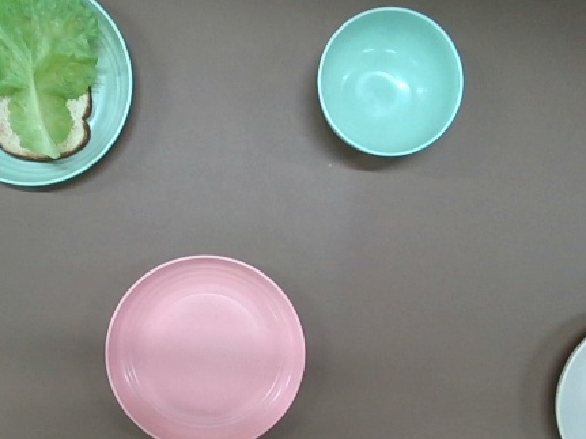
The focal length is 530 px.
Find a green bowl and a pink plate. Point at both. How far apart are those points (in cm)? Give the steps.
Green bowl: pixel (389, 82), depth ≈ 51.6 cm
Pink plate: pixel (205, 337), depth ≈ 54.5 cm
Gap in the image plane ≈ 31.2 cm
Depth gap = 54.5 - 51.6 = 2.9 cm
Distance = √(gap in the image plane² + depth gap²) = √(31.2² + 2.9²) = 31.3 cm
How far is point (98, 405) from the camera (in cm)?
55.1
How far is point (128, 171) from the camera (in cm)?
53.3
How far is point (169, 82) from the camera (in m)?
0.53
